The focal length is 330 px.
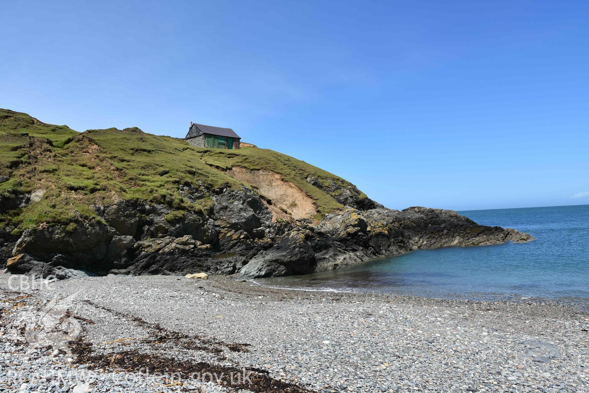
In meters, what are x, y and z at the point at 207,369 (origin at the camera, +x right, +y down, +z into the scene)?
(-2.32, 4.63, 8.70)

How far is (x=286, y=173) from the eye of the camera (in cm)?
6150

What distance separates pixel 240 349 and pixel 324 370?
2912 millimetres

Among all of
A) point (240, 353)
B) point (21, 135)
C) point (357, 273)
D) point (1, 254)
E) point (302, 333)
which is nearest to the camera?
point (240, 353)

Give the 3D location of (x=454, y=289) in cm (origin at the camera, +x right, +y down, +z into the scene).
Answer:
(1136, 657, 2309)

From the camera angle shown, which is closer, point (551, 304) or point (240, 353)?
point (240, 353)

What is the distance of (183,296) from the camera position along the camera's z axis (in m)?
18.3

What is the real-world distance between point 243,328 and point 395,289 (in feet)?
46.0

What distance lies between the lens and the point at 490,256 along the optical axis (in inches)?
1515

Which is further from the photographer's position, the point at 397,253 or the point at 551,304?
the point at 397,253

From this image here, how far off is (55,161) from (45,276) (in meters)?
19.6

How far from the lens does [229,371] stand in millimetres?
8758

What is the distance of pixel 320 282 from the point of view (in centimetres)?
2745

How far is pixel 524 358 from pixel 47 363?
45.0 ft

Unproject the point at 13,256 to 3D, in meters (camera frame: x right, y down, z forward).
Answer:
(-19.99, 4.27, 23.16)

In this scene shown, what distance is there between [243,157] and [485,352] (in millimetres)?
57316

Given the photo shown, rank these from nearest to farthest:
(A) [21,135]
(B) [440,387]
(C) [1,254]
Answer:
1. (B) [440,387]
2. (C) [1,254]
3. (A) [21,135]

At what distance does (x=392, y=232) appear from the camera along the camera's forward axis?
47.4 m

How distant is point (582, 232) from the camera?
60.5m

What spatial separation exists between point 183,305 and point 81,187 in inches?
821

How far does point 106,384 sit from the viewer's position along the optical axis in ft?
24.3

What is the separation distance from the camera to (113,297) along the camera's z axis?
54.8 ft

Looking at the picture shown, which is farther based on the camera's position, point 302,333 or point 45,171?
point 45,171
